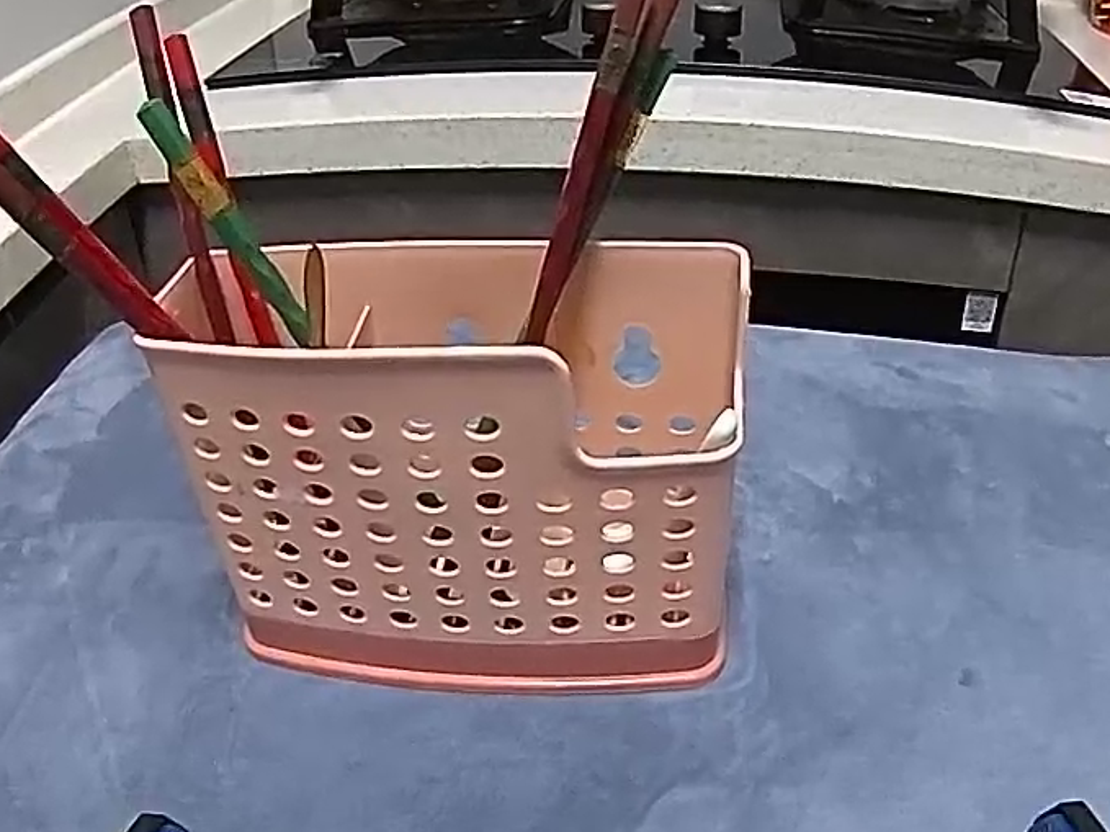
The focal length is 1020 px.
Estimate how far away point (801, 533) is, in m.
0.424
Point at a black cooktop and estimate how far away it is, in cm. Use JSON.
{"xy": [530, 8], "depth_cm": 84.0}
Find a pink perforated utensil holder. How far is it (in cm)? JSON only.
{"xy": [430, 502], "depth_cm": 31.2}
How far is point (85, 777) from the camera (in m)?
0.338
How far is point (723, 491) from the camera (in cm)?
31.1
